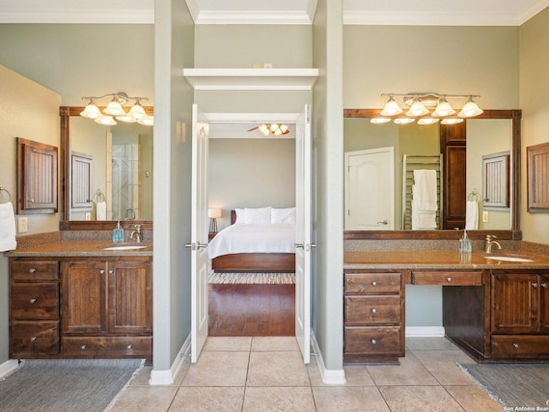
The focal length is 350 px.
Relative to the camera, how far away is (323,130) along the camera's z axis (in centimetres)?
265

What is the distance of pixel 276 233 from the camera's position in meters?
6.36

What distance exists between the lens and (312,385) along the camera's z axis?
253 cm

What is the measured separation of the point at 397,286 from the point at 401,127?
153 cm

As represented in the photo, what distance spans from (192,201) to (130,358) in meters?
1.34

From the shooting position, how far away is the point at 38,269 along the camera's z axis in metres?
2.75

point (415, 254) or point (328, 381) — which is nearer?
point (328, 381)

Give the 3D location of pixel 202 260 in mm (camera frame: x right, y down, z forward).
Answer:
(-656, 490, 3180)

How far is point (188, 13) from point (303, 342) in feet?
9.79

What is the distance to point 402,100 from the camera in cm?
334

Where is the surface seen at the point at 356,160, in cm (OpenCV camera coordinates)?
(78, -43, 331)

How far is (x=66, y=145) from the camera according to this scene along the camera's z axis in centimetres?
337

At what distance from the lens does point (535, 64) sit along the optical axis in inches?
125

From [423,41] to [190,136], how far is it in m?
2.39

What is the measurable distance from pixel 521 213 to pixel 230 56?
3.17m

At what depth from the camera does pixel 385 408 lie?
2249mm

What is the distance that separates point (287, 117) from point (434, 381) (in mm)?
2494

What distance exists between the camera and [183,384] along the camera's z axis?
8.40ft

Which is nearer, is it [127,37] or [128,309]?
[128,309]

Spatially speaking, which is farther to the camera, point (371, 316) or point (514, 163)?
point (514, 163)

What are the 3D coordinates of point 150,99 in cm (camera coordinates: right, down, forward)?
(-119, -102, 337)
